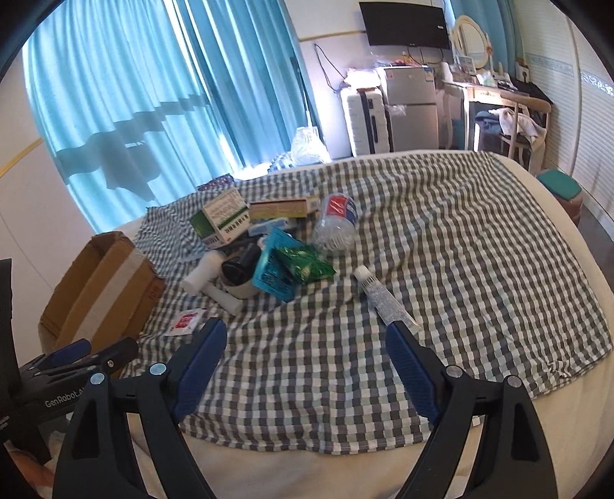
Question: depth of the white tube located at x=380, y=298
[1] 29.1 cm
[2] 53.5 cm
[3] 15.8 cm
Answer: 1

Question: From where this photo was taken, how far away is point x=388, y=96?
[1] 130.2 cm
[2] 62.8 cm
Answer: 1

Question: Depth-wise, which is further back, point x=212, y=197 or the red label located at x=337, y=205?
[1] point x=212, y=197
[2] the red label located at x=337, y=205
Answer: 1

Question: closest to cam between point x=368, y=111 and the green foil pouch located at x=305, y=265?
[1] point x=368, y=111
[2] the green foil pouch located at x=305, y=265
Answer: 2

Question: how about the blue packet located at x=274, y=269, is it farther than 40 cm from the camera
[1] No
[2] Yes
Answer: 1

Question: What's the front-to-back distance from point x=397, y=390 to point x=436, y=223, relative to the camera?
[1] 12.8 cm
[2] 6.3 cm
Answer: 1

Question: Which is farther from the spot the photo was taken from, point x=371, y=152 or point x=365, y=367?
[1] point x=365, y=367
[2] point x=371, y=152
Answer: 2

